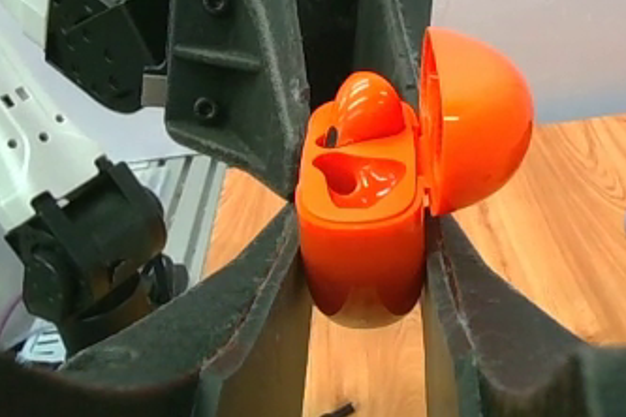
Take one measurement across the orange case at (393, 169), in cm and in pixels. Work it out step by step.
True size ≈ 4.8 cm
Opposite edges: (308, 282), (487, 45)
Apparent size = √((487 - 308)² + (282 - 45)²) = 297 px
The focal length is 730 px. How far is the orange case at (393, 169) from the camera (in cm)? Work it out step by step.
Distance = focal length × true size / apparent size = 730 × 4.8 / 297 = 11.8 cm
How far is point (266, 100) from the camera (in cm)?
16.4
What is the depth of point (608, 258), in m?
0.582
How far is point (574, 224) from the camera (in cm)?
62.8
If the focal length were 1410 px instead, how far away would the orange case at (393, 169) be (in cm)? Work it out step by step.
Distance = focal length × true size / apparent size = 1410 × 4.8 / 297 = 22.8 cm
